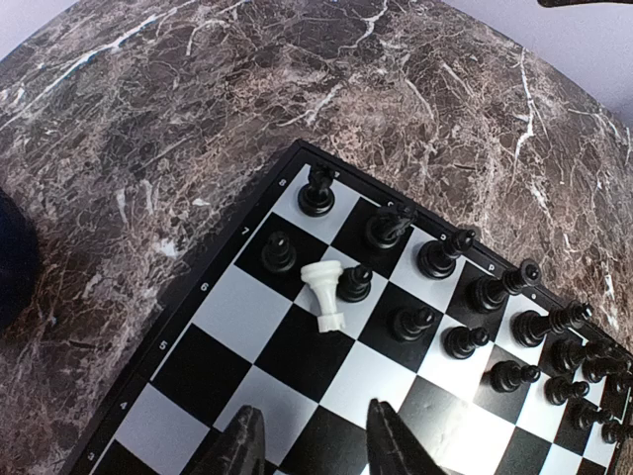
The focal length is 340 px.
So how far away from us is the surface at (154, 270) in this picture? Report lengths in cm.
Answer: ~16.0 cm
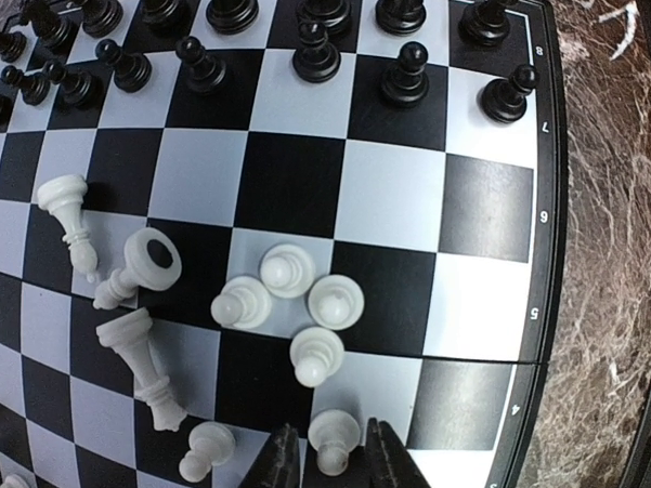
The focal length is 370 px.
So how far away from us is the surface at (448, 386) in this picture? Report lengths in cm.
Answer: ~10.7 cm
